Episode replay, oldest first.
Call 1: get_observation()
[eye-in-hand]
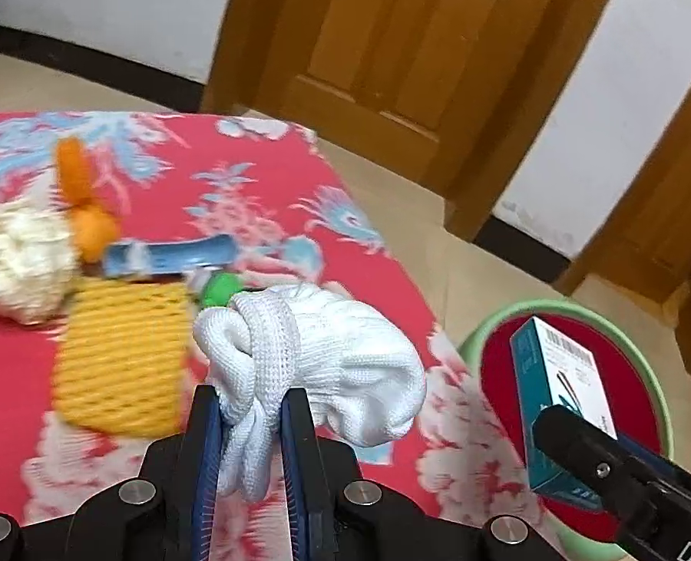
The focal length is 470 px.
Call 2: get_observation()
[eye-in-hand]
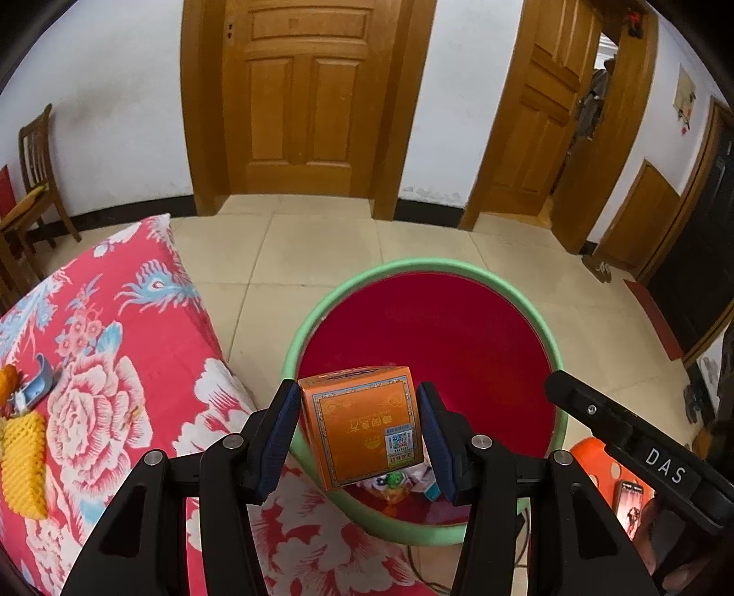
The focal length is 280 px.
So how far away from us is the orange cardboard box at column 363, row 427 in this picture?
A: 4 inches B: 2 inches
A
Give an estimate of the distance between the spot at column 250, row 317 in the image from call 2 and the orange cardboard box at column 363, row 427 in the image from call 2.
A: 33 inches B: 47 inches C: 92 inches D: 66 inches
A
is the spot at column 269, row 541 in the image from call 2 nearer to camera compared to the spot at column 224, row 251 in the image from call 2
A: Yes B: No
A
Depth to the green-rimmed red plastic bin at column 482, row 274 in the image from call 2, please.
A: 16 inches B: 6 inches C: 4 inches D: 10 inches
D
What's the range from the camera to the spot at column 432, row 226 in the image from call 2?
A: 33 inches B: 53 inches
B
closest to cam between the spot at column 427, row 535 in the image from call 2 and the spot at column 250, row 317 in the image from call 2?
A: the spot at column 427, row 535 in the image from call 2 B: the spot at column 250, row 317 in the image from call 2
A
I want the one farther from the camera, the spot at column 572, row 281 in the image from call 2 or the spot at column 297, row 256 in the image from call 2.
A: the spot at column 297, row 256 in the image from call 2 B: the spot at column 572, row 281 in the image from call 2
B
